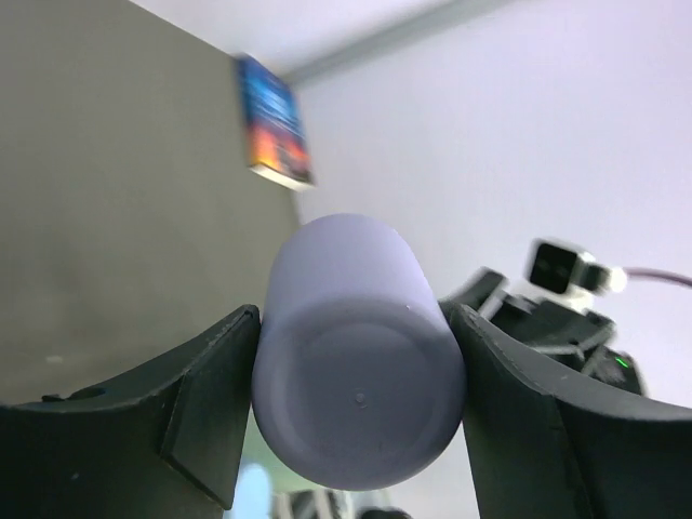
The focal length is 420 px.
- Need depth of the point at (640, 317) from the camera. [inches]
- About 27.3 inches
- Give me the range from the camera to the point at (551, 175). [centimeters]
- About 71.8 centimeters
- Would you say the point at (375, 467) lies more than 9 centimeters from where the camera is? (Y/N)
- Y
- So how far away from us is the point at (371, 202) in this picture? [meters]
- About 0.825 meters
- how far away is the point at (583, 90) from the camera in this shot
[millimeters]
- About 691 millimeters
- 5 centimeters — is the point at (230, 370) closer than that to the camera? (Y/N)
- N
